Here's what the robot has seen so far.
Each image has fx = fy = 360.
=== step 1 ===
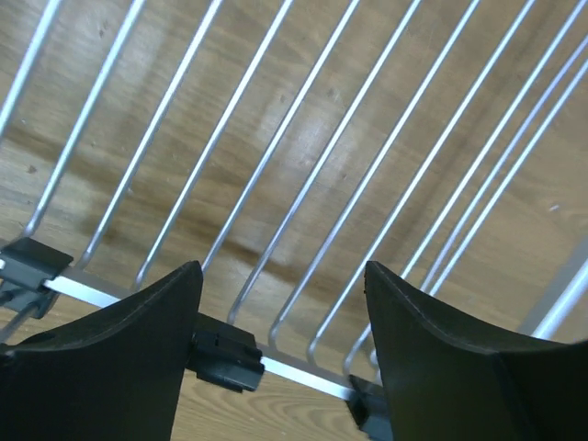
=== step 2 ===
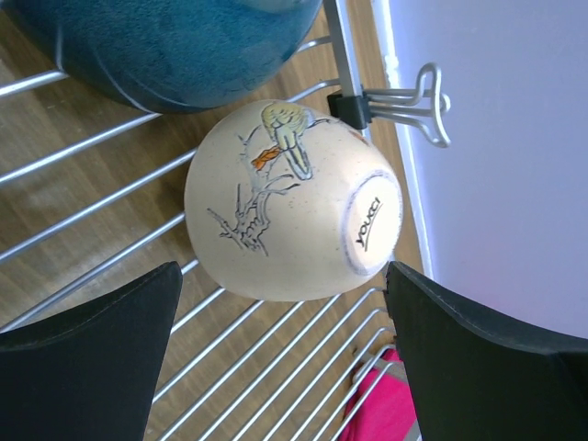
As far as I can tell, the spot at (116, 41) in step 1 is 17.0 centimeters from the camera.
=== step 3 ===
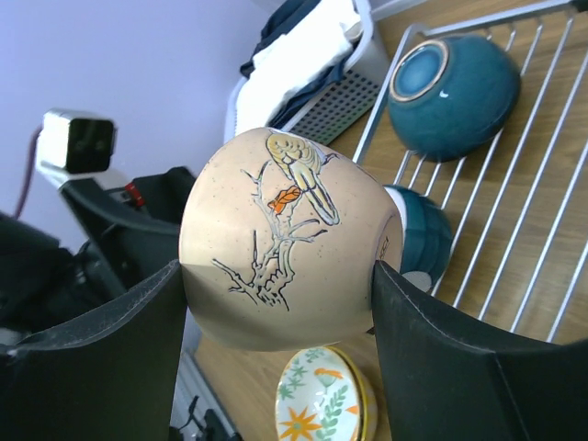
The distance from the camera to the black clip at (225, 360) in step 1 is 13.9 centimeters.
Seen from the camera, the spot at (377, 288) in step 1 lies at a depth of 12.7 centimeters.
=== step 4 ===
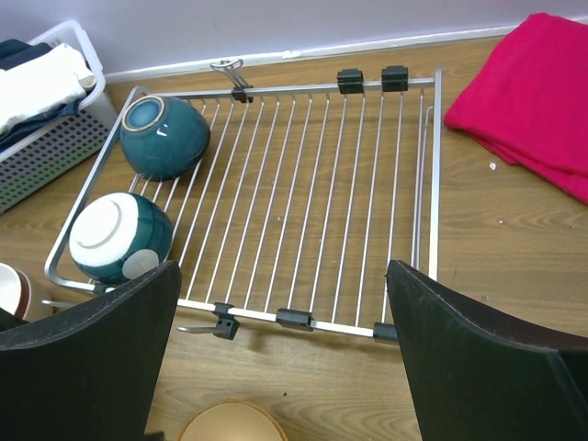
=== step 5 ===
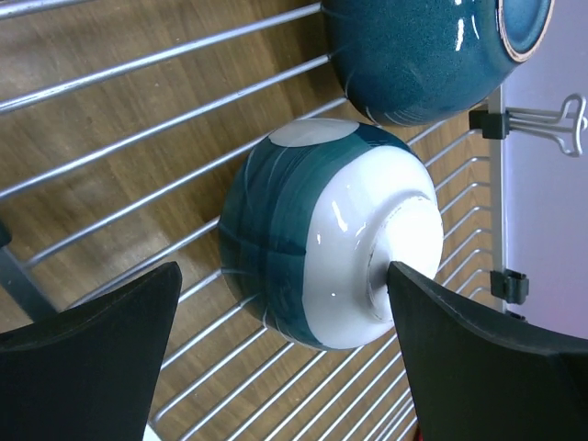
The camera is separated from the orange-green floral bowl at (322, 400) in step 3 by 41.0 centimeters.
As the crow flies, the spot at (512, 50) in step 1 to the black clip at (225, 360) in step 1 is 23.7 centimeters.
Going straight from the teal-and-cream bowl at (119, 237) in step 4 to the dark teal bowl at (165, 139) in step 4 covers 13.7 centimeters.
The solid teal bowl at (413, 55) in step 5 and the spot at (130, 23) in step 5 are 12.9 centimeters apart.
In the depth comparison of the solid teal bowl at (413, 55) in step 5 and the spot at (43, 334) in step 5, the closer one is the spot at (43, 334) in step 5.
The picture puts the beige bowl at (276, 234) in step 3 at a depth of 12.7 centimeters.
